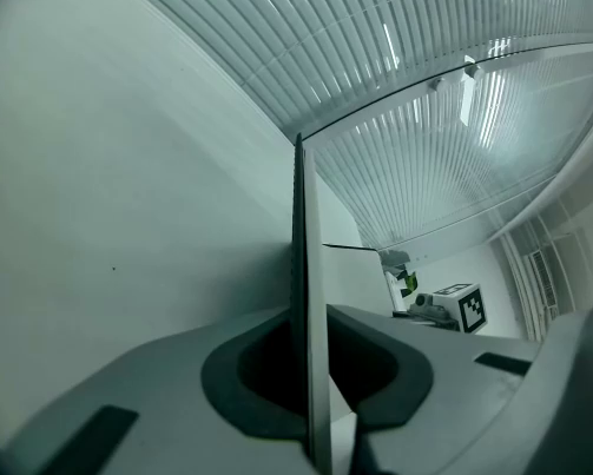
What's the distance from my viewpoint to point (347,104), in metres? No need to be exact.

The depth is 0.29 m.

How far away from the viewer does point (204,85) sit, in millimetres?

Somewhere near 164 mm.

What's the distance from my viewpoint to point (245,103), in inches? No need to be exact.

Maybe 9 in.

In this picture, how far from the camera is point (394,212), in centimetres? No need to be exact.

Maybe 76 cm.

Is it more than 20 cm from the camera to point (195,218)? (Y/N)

N.

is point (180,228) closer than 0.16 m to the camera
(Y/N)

Y.

